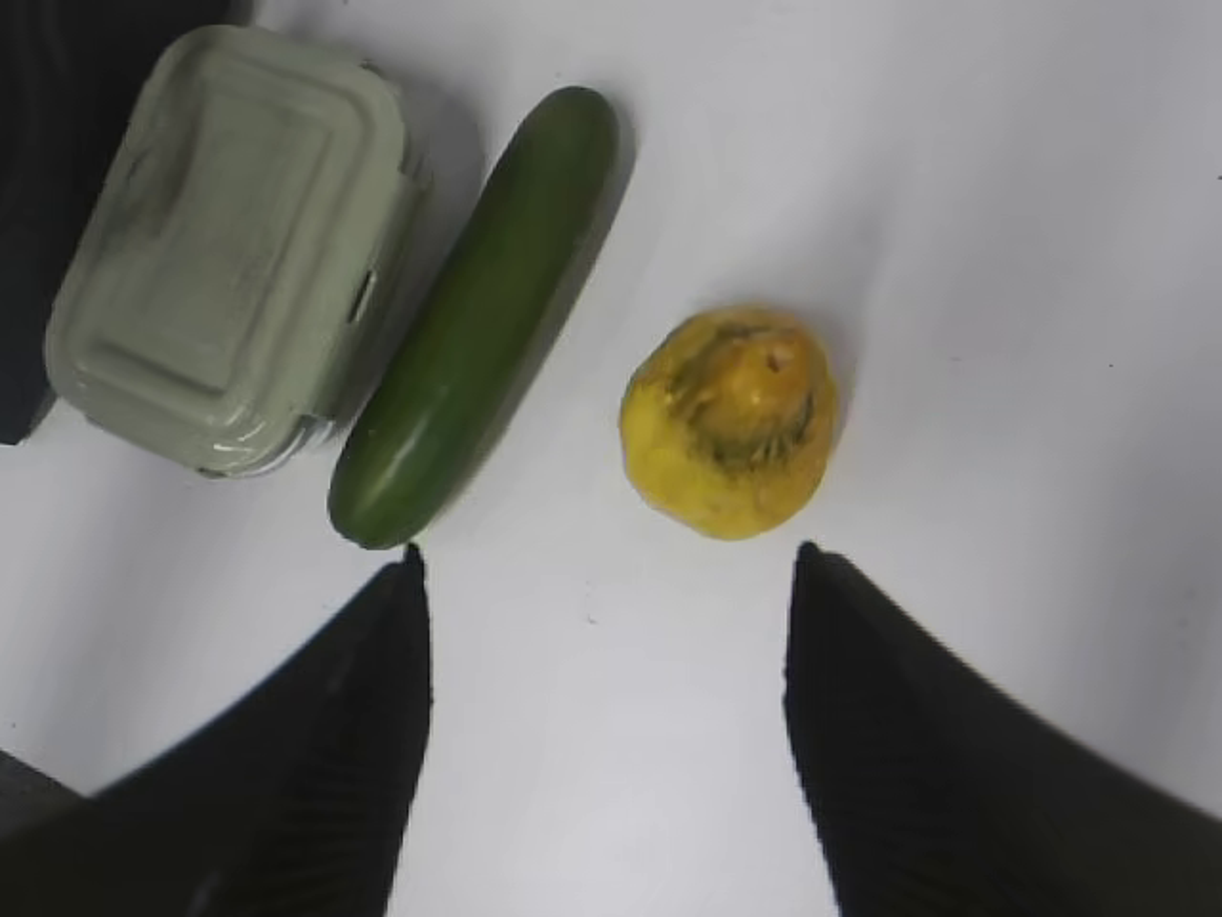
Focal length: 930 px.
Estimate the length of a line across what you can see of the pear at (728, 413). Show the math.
Real size ≈ 6.6 cm
Edge pixels: (641, 365), (826, 467)
Size in the image = sqrt((826 - 641)^2 + (467 - 365)^2) = 211 px
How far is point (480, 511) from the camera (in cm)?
35.0
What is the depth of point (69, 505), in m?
0.385
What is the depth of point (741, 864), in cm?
31.8
